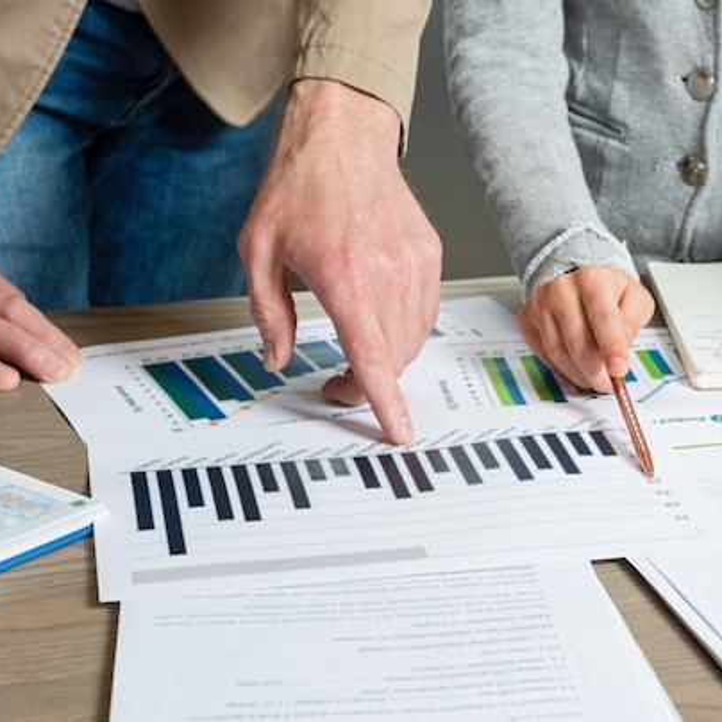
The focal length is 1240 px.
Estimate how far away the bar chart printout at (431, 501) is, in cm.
76.1
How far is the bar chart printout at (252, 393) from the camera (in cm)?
96.6
